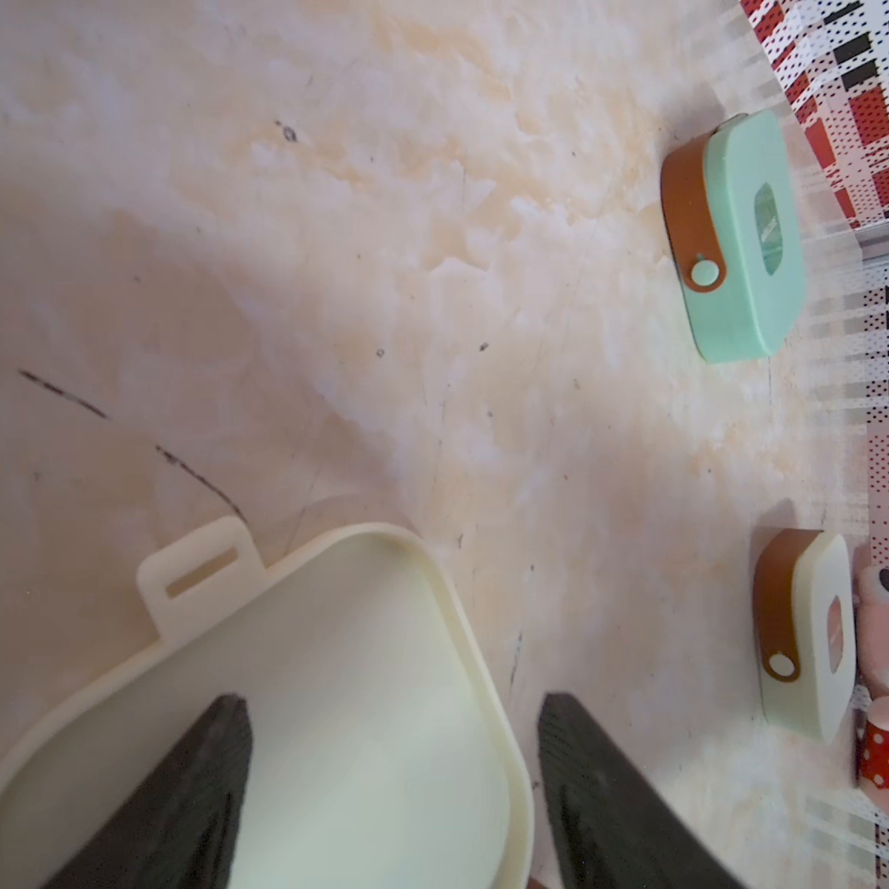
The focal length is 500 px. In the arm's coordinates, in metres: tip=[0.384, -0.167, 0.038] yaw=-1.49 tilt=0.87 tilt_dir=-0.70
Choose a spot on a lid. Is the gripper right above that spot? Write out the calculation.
Lid: pixel (350, 692)
Spot straight below the gripper: (327, 687)
Gap right in the picture ≈ 0.007 m
Gap up in the picture ≈ -0.002 m
Picture right, in the arm's axes = (cos(yaw), sin(yaw)) = (cos(-1.49), sin(-1.49)) = (0.081, -0.997)
Picture up, in the arm's axes = (-sin(yaw), cos(yaw)) = (0.997, 0.081)
Move = gap right · picture right + gap up · picture up = 0.007 · (0.081, -0.997) + (-0.002) · (0.997, 0.081) = (-0.001, -0.007) m
Goal = tip + move = (0.384, -0.167) + (-0.001, -0.007) = (0.383, -0.174) m
Distance to move = √((-0.001)² + (-0.007)²) = 0.007 m
Lined up (within 0.02 m)? 0.007 < 0.02, so yes
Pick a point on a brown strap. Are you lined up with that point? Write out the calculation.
Brown strap: pixel (686, 200)
Spot straight below the gripper: (327, 687)
Gap right in the picture ≈ 0.179 m
Gap up in the picture ≈ 0.167 m
Picture right, in the arm's axes = (cos(yaw), sin(yaw)) = (cos(-1.49), sin(-1.49)) = (0.081, -0.997)
Picture up, in the arm's axes = (-sin(yaw), cos(yaw)) = (0.997, 0.081)
Move = gap right · picture right + gap up · picture up = 0.179 · (0.081, -0.997) + 0.167 · (0.997, 0.081) = (0.181, -0.165) m
Goal = tip + move = (0.384, -0.167) + (0.181, -0.165) = (0.565, -0.332) m
Distance to move = √(0.181² + (-0.165)²) = 0.245 m
Lined up (within 0.02 m)? 0.245 ≥ 0.02, so no
